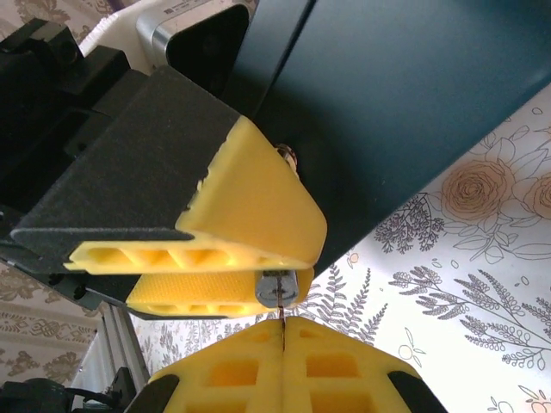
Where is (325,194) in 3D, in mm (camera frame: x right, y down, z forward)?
(16, -4, 112)

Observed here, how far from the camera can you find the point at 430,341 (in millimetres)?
185

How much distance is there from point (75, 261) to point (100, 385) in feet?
1.851

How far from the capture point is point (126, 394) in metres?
0.423

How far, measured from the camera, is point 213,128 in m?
0.084

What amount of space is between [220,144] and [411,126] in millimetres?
50

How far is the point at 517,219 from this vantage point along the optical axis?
17.5cm

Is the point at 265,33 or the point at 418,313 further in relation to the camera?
the point at 418,313

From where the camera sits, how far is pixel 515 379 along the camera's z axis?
15.1cm

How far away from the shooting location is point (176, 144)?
81 millimetres

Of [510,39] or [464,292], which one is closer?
[510,39]

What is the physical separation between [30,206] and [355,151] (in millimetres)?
90

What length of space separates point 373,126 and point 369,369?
0.205ft

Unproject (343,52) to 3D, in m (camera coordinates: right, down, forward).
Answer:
(0.017, -0.041, 0.090)

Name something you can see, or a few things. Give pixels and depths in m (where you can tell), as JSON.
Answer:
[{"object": "padlock", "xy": [276, 286], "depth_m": 0.097}, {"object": "key", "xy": [281, 315]}]

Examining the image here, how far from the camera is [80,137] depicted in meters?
0.090

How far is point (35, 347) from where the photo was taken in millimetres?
605

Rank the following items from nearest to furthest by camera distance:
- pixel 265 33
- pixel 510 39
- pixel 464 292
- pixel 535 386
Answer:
pixel 510 39, pixel 265 33, pixel 535 386, pixel 464 292
